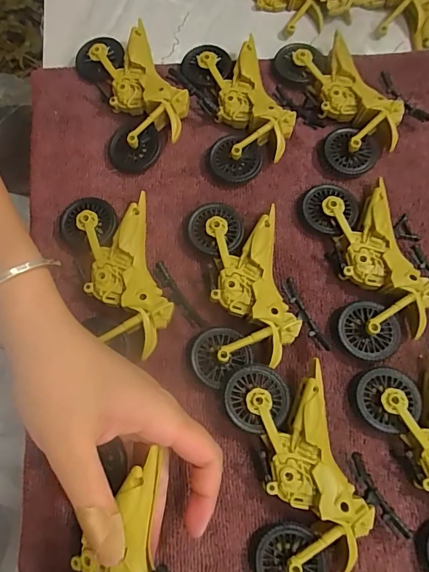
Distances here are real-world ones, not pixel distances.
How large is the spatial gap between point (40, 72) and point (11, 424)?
0.274 meters

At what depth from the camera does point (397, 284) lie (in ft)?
0.897

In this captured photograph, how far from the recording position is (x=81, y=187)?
28.6 cm

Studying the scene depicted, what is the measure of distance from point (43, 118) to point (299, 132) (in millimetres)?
190

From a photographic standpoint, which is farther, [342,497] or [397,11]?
[397,11]

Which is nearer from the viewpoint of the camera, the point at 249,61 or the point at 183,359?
the point at 183,359

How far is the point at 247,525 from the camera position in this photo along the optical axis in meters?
0.246

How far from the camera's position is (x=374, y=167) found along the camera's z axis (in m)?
0.313

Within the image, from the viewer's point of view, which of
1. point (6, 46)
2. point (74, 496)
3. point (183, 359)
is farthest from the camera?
point (6, 46)

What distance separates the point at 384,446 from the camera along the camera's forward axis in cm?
26.7

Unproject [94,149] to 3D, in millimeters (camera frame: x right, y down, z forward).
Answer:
(-88, -100, 294)

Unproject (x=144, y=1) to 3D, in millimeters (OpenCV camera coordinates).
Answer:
(-61, -244, 346)

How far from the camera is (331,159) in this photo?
1.012 feet

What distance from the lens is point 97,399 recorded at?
0.620 ft

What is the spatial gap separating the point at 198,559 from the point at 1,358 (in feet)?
0.636

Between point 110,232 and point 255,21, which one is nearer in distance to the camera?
point 110,232

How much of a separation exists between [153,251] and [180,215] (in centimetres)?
3.3

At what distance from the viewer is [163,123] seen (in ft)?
0.972

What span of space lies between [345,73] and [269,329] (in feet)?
0.657

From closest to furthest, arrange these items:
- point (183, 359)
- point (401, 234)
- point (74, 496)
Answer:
1. point (74, 496)
2. point (183, 359)
3. point (401, 234)

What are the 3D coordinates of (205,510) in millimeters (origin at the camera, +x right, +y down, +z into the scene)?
(-7, 110, 217)

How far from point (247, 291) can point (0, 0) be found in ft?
2.530

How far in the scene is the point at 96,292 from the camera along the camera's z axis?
0.836 ft
